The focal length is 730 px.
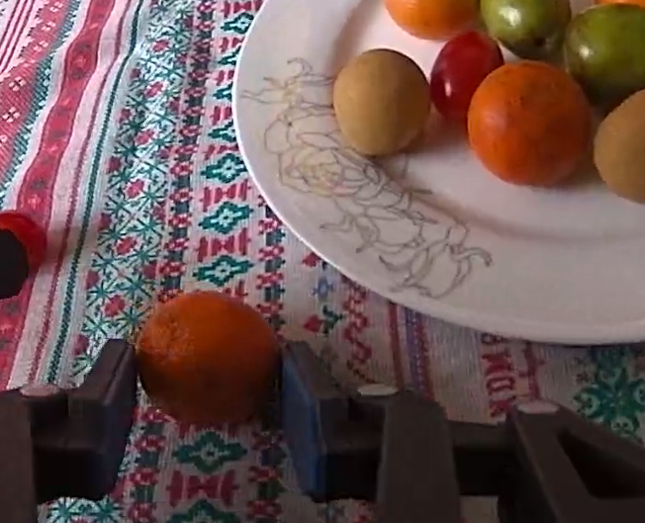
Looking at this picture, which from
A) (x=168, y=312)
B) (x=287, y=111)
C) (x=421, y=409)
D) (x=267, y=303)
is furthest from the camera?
(x=287, y=111)

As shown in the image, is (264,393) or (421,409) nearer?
(421,409)

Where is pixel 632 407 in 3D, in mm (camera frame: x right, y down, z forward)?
(68, 32, 147)

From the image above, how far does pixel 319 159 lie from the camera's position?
0.641 ft

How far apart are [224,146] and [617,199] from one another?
0.117 metres

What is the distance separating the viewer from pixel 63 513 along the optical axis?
16.2 centimetres

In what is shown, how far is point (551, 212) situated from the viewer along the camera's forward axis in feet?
0.576

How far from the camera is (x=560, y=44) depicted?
19.5 centimetres

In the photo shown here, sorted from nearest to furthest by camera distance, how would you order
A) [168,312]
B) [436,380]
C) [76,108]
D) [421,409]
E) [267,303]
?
[421,409] < [168,312] < [436,380] < [267,303] < [76,108]

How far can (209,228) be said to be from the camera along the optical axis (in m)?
0.207

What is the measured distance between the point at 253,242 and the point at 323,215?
0.026 meters

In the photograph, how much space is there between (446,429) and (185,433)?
3.70 inches

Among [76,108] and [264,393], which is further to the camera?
[76,108]

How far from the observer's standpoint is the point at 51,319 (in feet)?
0.653

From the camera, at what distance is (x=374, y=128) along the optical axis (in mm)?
188

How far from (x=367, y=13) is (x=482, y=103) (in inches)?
3.11

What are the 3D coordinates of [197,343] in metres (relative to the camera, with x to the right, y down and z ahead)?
(-0.023, 0.015, 0.134)

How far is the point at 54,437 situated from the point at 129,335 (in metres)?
0.099

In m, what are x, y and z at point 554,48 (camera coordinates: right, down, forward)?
(0.067, -0.058, 0.195)

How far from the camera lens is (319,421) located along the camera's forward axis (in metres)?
0.102

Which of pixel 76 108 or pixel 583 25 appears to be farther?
pixel 76 108

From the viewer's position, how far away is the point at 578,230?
0.170 m

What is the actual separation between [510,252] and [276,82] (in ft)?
0.297
